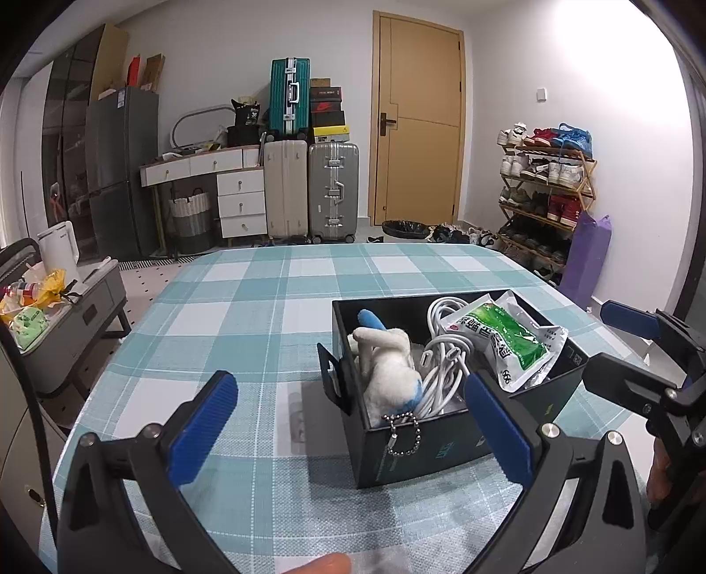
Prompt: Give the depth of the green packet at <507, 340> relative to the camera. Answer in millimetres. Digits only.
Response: 163

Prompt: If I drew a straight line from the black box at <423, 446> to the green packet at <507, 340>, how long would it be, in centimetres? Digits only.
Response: 9.4

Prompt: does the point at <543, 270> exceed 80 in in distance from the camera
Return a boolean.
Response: false

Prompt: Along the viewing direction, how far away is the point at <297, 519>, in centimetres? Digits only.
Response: 11.8

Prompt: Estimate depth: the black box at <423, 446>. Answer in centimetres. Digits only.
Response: 12.2

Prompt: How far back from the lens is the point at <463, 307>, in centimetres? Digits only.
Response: 19.5

